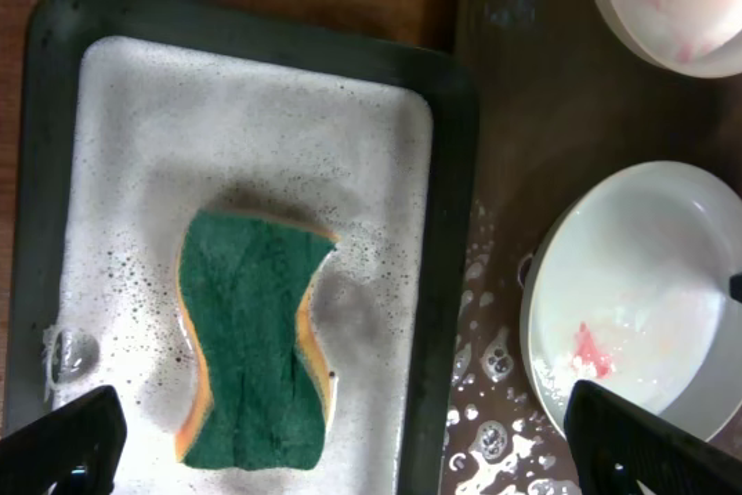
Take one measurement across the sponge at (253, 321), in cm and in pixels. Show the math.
Actual span: about 11.4 cm
Opposite edges: (246, 470), (258, 218)
Span in the image = sqrt((258 - 246)^2 + (470 - 218)^2) = 252 px
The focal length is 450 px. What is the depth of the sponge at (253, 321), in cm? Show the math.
Depth = focal length * actual span / span in the image = 450 * 11.4 / 252 = 20.4 cm
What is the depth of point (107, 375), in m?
0.212
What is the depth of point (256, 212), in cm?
22.5
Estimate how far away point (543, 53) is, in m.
0.263
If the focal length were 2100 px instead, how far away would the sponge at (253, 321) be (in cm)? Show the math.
Depth = focal length * actual span / span in the image = 2100 * 11.4 / 252 = 95.0 cm
